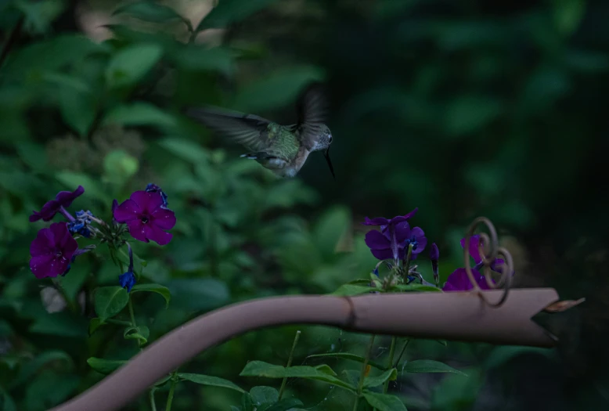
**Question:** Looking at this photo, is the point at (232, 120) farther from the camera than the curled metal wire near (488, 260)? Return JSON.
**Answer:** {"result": true}

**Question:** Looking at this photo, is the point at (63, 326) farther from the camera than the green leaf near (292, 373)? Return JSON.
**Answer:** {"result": true}

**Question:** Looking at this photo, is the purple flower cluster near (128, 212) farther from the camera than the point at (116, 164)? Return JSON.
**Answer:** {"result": false}

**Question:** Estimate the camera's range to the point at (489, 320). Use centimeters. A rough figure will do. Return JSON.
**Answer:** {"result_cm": 65}

